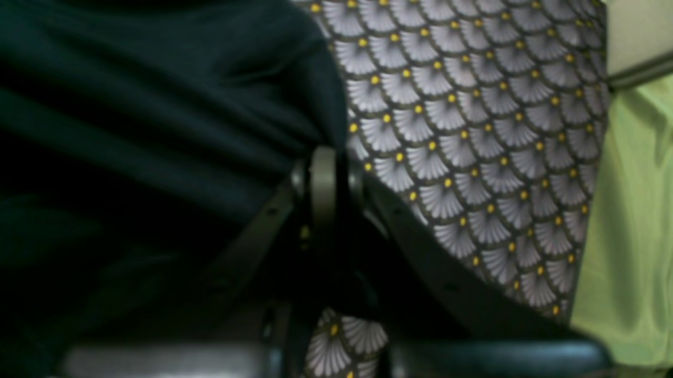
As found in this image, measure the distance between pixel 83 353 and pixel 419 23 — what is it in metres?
0.254

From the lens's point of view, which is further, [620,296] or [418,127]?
[620,296]

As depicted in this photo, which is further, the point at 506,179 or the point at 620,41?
the point at 620,41

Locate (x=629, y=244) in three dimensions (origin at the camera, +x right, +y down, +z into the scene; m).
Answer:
(0.271, 0.051, 0.263)

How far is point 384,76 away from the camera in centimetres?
20.5

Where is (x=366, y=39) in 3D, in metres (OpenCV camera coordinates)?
(0.021, -0.106, 0.204)

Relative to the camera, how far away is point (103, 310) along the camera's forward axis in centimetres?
12.3

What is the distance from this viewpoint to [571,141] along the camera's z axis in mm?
228

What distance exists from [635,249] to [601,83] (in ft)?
0.517

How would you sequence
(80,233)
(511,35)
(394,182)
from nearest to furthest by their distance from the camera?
(80,233) < (394,182) < (511,35)

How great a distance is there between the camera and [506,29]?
237mm

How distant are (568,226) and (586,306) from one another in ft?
0.251

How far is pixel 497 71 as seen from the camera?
23.0 cm

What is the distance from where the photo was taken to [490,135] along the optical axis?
0.718 ft

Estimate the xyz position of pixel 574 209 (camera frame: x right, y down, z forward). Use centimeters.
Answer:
(18.5, 1.5, 22.3)

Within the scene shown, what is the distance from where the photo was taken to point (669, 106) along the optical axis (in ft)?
0.984

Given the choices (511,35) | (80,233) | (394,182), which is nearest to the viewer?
(80,233)

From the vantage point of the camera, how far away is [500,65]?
0.757 feet

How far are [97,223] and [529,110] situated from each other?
28.7 centimetres

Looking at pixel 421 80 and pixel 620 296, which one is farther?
pixel 620 296

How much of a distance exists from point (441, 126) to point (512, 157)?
0.062 m

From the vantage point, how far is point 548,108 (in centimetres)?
22.9

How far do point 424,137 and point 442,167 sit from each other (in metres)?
0.025
